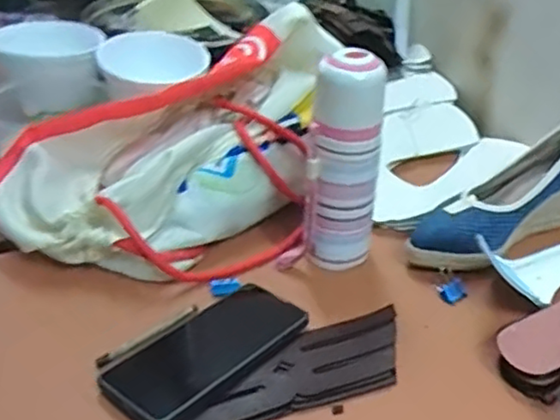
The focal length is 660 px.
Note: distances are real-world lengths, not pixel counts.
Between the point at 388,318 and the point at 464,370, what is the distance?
82mm

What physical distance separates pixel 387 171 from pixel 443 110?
170mm

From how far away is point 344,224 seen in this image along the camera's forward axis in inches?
24.27

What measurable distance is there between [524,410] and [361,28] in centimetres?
55.1

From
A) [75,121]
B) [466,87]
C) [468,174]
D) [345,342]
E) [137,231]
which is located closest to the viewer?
[345,342]

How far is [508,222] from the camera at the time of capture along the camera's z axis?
0.625 metres

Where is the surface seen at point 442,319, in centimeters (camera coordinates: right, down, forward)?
(14.8, 10.0, 58.0)

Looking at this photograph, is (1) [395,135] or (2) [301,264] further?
(1) [395,135]

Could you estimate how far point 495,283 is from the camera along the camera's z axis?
0.618 meters

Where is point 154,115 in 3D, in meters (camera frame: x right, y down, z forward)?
(-0.124, -0.096, 0.698)

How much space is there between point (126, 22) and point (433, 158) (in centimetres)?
48.4

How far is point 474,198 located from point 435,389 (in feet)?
0.708

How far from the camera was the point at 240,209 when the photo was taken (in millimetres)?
656

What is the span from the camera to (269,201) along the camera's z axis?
0.674m

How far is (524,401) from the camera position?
19.75 inches

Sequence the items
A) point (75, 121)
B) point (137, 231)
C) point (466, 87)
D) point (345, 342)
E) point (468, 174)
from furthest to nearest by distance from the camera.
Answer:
point (466, 87) > point (468, 174) > point (75, 121) > point (137, 231) > point (345, 342)

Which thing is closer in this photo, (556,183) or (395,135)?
(556,183)

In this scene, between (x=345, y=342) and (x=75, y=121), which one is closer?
(x=345, y=342)

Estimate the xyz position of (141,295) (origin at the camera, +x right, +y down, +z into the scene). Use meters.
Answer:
(-0.121, 0.076, 0.605)

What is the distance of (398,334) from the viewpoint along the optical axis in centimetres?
55.6

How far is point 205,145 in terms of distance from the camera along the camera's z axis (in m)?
0.650

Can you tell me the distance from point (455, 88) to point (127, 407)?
60.2 cm

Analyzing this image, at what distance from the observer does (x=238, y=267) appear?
0.630 meters
